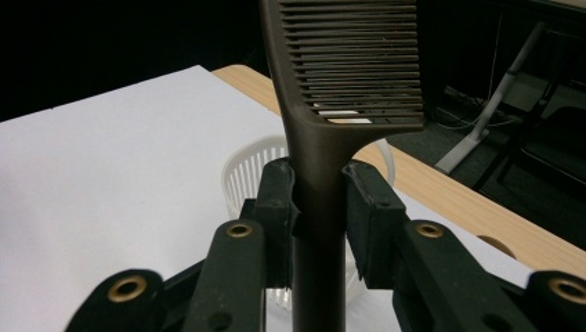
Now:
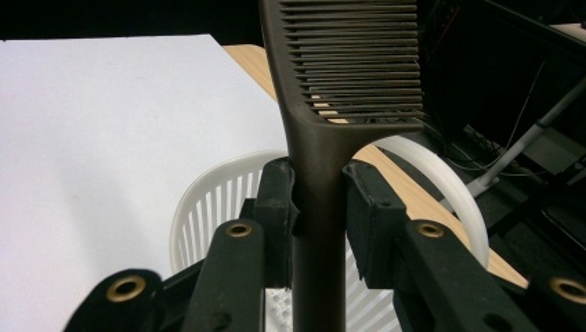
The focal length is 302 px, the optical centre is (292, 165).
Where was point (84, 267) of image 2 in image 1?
[162, 243]
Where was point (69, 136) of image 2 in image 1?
[121, 165]
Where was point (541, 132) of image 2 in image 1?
[513, 79]
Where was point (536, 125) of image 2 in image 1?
[508, 73]
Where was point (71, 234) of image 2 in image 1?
[146, 226]
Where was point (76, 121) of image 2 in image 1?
[122, 153]
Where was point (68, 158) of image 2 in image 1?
[126, 179]
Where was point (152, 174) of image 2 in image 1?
[187, 178]
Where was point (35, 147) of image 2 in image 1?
[101, 177]
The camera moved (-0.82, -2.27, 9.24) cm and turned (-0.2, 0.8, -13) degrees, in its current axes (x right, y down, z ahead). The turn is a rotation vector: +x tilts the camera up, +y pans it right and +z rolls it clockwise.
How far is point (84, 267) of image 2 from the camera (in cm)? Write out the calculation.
Match in image 1: (162, 243)
Lens distortion: small
Without the rotation = (162, 243) rotated by (0.2, -0.8, 13) degrees = (143, 211)
Disparity in x = 143 - 84 = 59 px
Pixels from centre = 143 - 292 = -149 px
Depth = (focal length * move right - pixels from centre * move ahead) / disparity = (302 * (-0.82) - (-149) * 9.24) / 59 = (-247.64 - (-1376.76)) / 59 = 1129.12 / 59 = 19.1 cm
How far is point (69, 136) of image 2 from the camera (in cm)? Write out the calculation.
Match in image 1: (121, 165)
Lens distortion: small
Without the rotation = (121, 165) rotated by (0.2, -0.8, 13) degrees = (120, 125)
Disparity in x = 120 - 69 = 51 px
Pixels from centre = 120 - 292 = -172 px
Depth = (focal length * move right - pixels from centre * move ahead) / disparity = (302 * (-0.82) - (-172) * 9.24) / 51 = (-247.64 - (-1589.28)) / 51 = 1341.64 / 51 = 26.3 cm
